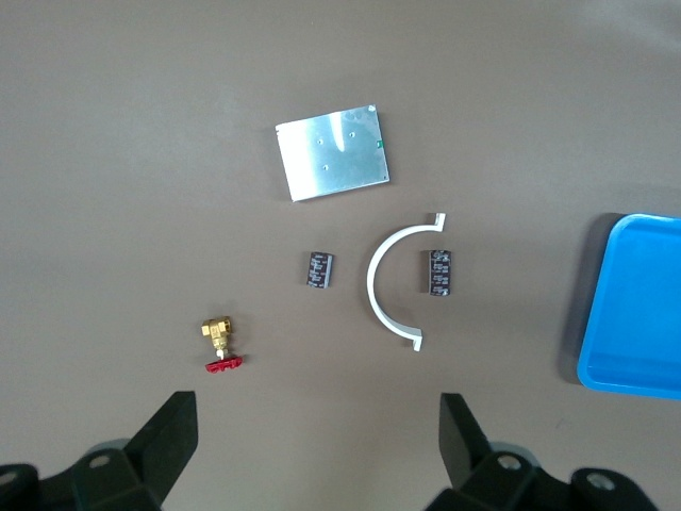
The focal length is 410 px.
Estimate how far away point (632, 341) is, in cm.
62.1
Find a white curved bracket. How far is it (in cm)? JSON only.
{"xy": [410, 332], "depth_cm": 59.2}
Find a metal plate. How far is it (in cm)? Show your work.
Pixel: (332, 151)
Edge pixels: (283, 163), (382, 142)
Apparent size = √((382 - 283)² + (163 - 142)²) = 101 px
True size ≈ 13.0 cm
Distance from the camera = focal length · true size / apparent size = 410 · 13.0 / 101 = 52.8 cm
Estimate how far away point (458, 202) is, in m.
0.583
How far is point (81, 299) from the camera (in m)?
0.595
